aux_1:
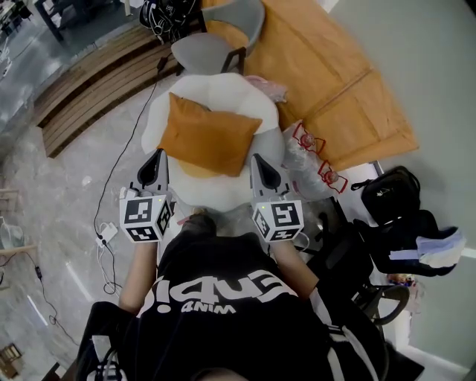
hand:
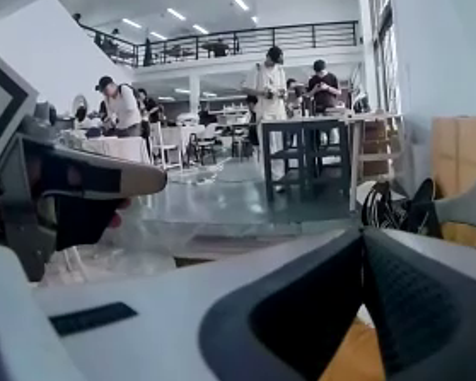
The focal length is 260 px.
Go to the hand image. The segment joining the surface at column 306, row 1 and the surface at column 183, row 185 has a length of 4.92 meters.
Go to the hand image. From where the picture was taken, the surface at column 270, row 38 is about 5.64 meters away.
